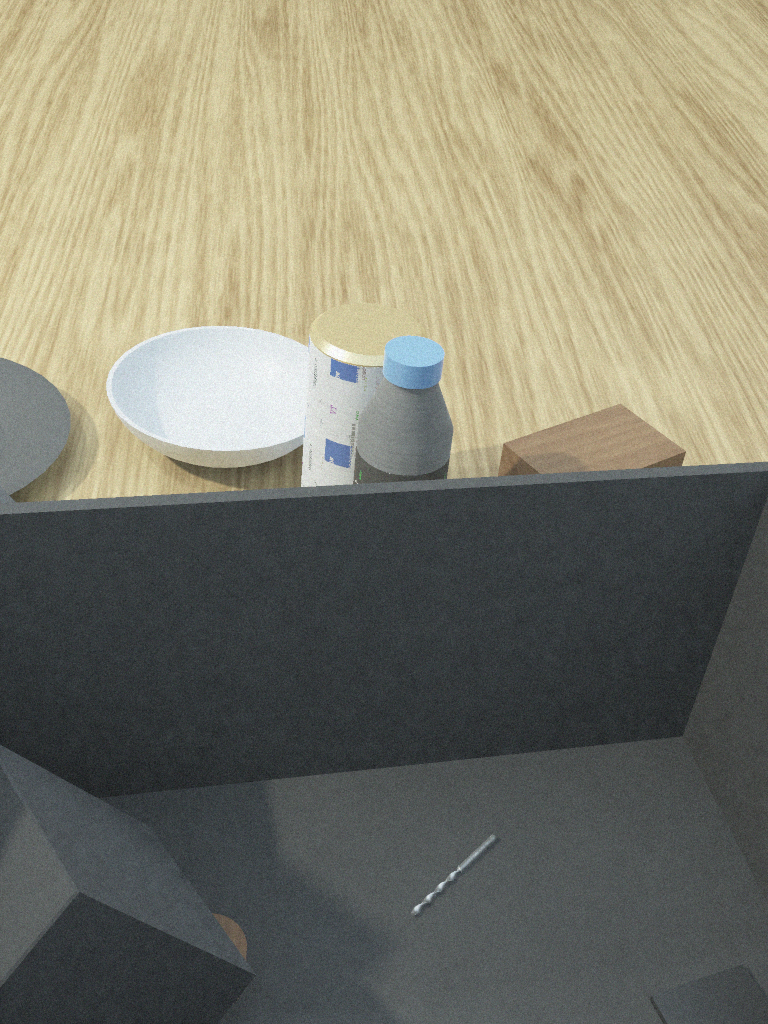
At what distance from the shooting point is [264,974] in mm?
488

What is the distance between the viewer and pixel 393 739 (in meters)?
0.565

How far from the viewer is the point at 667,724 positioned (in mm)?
600

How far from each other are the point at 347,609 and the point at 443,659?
5.8cm

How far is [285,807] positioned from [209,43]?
1094 mm

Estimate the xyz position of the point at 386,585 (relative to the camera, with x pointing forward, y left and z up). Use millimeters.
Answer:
(502, -1, -31)

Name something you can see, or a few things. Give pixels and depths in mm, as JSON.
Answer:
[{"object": "bowl", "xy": [213, 394], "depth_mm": 814}]

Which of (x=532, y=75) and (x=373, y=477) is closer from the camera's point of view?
(x=373, y=477)

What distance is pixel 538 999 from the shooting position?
489mm

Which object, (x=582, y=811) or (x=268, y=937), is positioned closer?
(x=268, y=937)

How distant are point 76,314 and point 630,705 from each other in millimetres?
520

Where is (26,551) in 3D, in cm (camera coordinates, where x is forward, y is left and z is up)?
(45.3, 13.4, -1.5)

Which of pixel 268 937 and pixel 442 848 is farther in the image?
pixel 442 848

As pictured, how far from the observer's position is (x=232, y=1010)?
1.557 ft

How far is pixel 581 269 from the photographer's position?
3.344 ft

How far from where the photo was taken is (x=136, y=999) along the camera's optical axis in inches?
15.14

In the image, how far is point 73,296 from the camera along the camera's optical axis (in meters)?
0.911

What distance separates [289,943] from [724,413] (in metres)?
0.520
